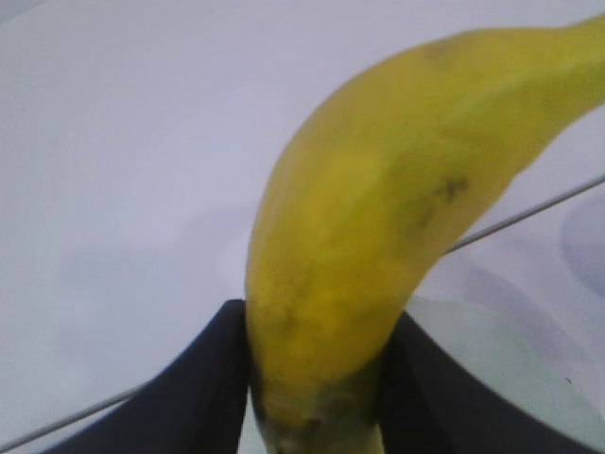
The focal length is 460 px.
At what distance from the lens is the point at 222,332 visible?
0.099 meters

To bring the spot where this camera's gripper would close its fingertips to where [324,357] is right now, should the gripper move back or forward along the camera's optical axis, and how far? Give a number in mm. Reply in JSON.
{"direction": "back", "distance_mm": 34}

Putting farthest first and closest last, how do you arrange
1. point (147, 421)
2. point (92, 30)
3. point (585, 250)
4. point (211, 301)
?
1. point (92, 30)
2. point (211, 301)
3. point (585, 250)
4. point (147, 421)

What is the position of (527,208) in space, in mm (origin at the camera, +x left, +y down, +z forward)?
(-173, -2, 361)

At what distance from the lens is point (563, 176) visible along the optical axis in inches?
14.37

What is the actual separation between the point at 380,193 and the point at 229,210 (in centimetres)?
36.7

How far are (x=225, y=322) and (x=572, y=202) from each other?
33.4 centimetres

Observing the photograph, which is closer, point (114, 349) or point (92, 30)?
point (114, 349)

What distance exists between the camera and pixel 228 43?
543mm

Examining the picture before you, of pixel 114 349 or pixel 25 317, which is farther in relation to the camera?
pixel 25 317

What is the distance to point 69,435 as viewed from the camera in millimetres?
366

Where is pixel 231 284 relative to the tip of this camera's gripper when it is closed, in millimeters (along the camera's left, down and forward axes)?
(63, 30, 273)

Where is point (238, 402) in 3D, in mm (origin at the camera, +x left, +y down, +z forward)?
(14, 42, 103)

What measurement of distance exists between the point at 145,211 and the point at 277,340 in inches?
15.79

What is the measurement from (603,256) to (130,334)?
369mm

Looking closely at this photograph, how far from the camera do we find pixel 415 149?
0.071m

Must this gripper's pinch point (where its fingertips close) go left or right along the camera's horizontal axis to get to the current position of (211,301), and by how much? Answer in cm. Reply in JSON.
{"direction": "left", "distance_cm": 7.9}

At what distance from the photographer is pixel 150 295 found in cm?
40.8

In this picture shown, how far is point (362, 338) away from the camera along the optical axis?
0.088m

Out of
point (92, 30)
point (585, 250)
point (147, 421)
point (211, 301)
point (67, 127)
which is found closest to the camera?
point (147, 421)

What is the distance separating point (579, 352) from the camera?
305mm

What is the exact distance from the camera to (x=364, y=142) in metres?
0.072

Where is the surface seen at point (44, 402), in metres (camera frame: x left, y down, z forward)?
(0.211, 0.156, 0.384)

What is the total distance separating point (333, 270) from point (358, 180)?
0.052 feet

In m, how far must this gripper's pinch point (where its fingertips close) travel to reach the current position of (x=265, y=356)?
0.034

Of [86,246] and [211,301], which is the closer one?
[211,301]

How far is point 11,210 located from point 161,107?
0.193 meters
